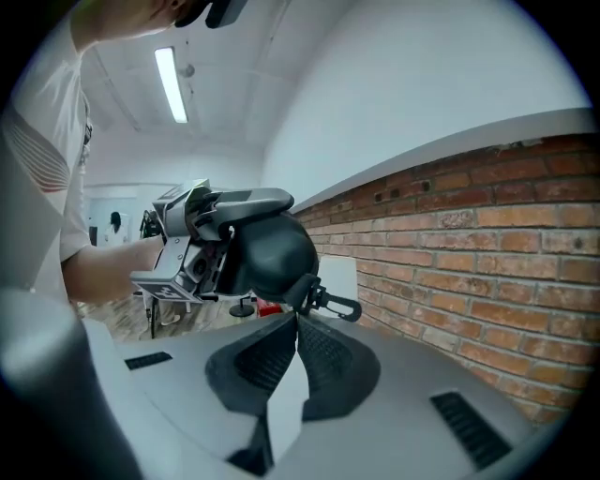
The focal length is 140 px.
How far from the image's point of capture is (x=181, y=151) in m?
1.948

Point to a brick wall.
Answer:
(506, 217)

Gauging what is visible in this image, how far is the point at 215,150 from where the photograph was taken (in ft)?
7.256

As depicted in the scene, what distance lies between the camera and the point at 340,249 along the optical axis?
721 millimetres

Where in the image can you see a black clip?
[337, 305]

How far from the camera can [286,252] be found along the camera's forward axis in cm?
12.2

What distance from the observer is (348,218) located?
0.683 m

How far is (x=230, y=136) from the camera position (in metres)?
2.140

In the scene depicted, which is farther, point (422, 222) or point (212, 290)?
point (422, 222)

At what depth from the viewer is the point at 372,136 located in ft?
1.241

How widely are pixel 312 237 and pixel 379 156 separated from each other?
2.247 feet

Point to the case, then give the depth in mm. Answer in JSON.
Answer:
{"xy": [273, 255], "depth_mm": 121}

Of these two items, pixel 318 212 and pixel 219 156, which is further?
pixel 219 156

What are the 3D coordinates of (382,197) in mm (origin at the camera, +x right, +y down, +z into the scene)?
(329, -182, 507)

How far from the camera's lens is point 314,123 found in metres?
0.744

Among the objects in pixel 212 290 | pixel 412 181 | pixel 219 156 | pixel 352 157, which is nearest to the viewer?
pixel 212 290

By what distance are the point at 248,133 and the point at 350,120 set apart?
2.474 metres

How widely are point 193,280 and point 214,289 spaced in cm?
3.2

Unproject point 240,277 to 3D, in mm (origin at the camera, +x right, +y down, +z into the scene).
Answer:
(-72, 42, 163)

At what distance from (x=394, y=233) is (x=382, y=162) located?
24.9 cm
